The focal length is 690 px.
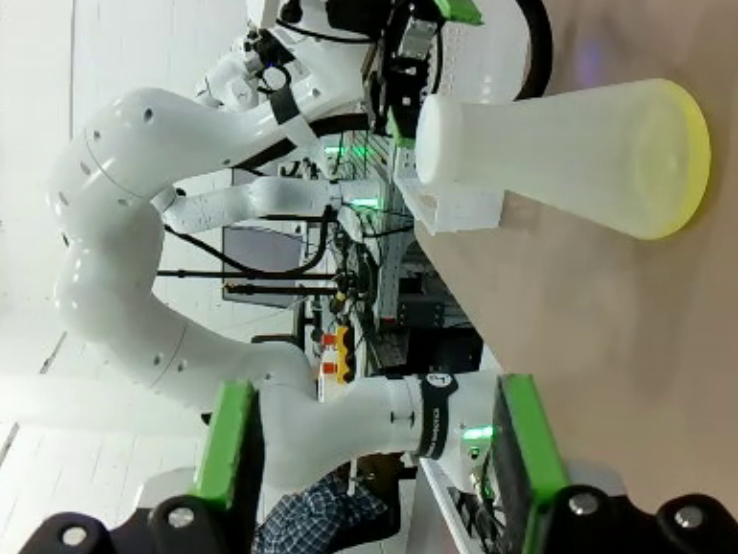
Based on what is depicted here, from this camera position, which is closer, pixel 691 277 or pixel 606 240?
pixel 691 277

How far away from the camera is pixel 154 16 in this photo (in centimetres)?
388.7

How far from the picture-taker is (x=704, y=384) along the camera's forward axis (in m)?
0.39

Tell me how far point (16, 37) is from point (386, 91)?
13.425 ft

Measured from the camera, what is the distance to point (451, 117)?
32.0 centimetres

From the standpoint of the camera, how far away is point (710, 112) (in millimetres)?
381

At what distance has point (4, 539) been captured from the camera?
283.3cm

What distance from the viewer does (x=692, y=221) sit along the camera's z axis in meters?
0.40

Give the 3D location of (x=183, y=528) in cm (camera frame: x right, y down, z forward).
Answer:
(-2.9, 4.0, 10.1)

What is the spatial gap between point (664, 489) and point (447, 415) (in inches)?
21.37

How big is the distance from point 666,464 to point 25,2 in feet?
14.16

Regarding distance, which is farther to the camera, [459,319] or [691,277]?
[459,319]

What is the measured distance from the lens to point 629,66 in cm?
47.2

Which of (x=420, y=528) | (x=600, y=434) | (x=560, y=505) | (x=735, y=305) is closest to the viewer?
(x=560, y=505)

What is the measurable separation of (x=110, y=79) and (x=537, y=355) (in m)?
3.99

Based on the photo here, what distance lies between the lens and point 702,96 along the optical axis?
388 millimetres

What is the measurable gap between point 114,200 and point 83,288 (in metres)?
0.10

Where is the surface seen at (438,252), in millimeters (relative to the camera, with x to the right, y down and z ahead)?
(95, -34, 946)

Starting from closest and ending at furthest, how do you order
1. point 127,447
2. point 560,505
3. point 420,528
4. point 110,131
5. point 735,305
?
point 560,505 < point 735,305 < point 110,131 < point 420,528 < point 127,447

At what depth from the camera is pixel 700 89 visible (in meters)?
0.39

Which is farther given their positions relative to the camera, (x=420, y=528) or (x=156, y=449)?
(x=156, y=449)

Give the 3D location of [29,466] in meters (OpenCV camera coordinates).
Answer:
(-1.807, 1.045, 3.326)

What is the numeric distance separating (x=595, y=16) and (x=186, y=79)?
3.97 meters
